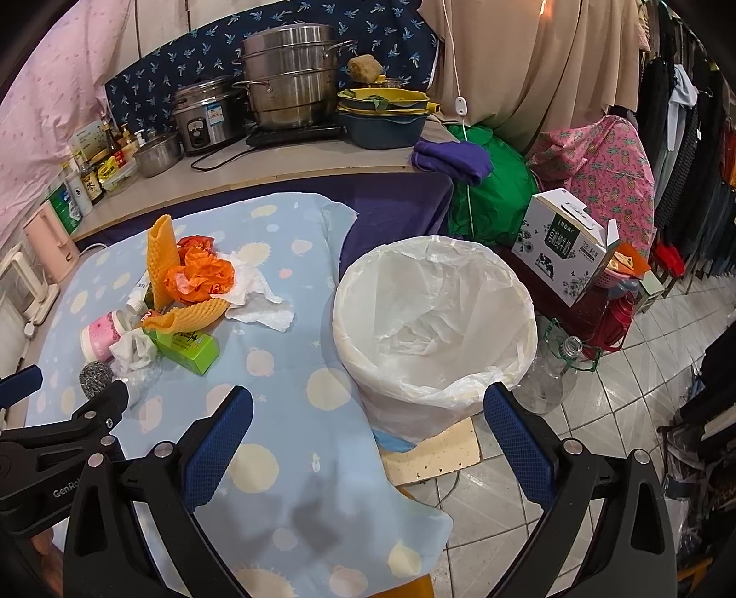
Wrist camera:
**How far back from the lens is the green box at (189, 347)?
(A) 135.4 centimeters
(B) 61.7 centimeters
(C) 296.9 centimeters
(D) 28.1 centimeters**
(D) 28.1 centimeters

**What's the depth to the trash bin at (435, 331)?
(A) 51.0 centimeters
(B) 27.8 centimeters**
(A) 51.0 centimeters

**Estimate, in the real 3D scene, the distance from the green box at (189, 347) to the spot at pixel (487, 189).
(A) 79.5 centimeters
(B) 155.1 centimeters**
(A) 79.5 centimeters

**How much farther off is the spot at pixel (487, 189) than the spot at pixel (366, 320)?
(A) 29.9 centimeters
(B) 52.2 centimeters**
(A) 29.9 centimeters

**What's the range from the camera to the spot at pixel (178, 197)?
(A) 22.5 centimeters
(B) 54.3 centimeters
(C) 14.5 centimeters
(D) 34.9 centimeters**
(B) 54.3 centimeters

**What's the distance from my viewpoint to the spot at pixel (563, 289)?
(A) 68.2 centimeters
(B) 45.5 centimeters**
(A) 68.2 centimeters

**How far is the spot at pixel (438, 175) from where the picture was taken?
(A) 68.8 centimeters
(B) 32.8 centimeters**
(A) 68.8 centimeters

